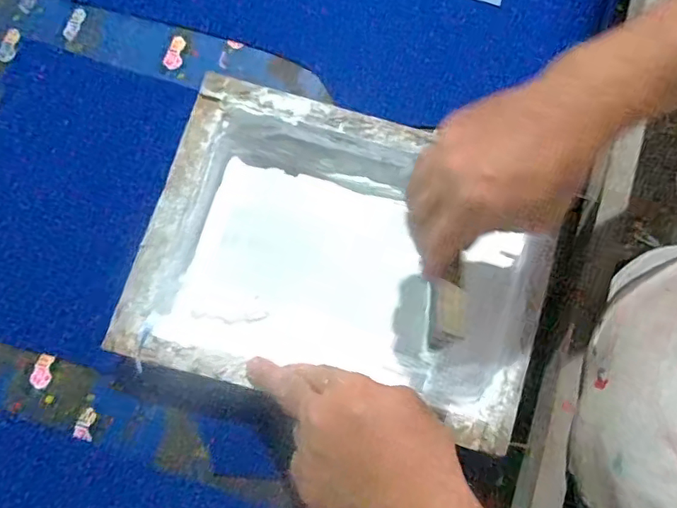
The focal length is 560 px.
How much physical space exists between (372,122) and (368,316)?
16.6cm

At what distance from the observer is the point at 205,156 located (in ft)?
1.578

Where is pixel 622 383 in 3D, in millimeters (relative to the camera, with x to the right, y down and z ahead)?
(197, 90, 375)

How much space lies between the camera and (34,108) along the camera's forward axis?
21.66 inches

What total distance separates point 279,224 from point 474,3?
0.293m

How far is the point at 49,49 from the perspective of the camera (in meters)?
0.558

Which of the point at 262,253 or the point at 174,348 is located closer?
the point at 174,348

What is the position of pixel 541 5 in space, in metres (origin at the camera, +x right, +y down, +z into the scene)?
(0.202, -0.248, 0.544)

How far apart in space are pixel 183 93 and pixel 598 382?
1.454ft

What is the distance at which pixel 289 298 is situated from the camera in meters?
0.489

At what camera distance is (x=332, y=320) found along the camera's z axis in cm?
48.5

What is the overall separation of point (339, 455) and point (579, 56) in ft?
0.938

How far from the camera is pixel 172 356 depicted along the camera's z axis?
0.447m

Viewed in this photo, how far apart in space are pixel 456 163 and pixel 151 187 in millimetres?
320

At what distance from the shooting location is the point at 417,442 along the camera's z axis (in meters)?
0.340

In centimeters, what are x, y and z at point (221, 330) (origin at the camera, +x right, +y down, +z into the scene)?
(-9.8, 6.5, 48.3)

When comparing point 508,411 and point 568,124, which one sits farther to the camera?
point 508,411

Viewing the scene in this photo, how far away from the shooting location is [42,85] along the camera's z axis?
0.553 metres

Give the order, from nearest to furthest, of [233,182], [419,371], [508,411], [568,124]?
[568,124] < [508,411] < [419,371] < [233,182]

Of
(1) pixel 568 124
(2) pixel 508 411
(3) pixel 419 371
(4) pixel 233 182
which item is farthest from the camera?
(4) pixel 233 182

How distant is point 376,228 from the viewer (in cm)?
49.9

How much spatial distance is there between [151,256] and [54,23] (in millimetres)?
275

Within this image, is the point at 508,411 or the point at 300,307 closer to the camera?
the point at 508,411
